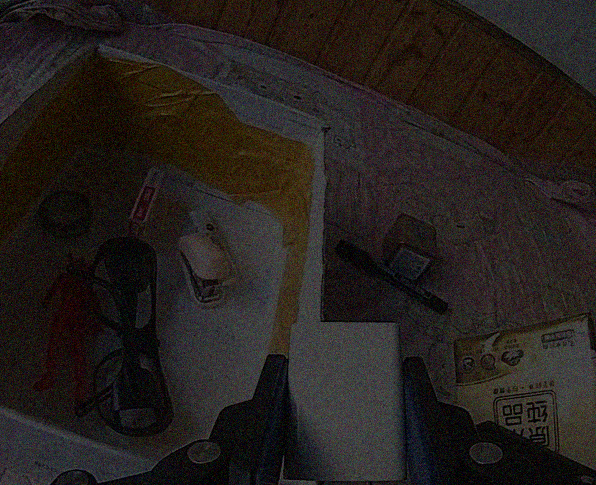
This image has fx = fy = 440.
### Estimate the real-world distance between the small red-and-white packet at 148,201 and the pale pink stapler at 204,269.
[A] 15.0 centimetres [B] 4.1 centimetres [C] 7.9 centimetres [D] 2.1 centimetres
C

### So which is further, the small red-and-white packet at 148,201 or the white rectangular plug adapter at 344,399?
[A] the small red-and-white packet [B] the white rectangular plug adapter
A

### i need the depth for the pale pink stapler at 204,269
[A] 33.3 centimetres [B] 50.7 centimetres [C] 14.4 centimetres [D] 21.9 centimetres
A

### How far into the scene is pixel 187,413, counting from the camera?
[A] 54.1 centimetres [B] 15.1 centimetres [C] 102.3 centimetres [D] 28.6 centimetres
D

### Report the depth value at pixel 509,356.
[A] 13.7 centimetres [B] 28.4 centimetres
A

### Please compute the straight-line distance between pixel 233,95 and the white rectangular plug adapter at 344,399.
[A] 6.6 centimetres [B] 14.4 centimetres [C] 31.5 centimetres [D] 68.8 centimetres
C

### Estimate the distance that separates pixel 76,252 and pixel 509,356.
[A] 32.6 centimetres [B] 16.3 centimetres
A

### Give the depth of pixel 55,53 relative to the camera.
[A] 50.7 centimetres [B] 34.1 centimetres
A

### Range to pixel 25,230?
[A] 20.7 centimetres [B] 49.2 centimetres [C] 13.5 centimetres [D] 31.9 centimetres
D

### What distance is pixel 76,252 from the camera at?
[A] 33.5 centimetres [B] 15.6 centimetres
A

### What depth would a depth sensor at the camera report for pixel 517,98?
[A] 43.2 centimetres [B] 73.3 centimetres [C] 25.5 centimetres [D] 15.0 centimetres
B

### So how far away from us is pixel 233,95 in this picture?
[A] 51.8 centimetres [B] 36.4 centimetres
B

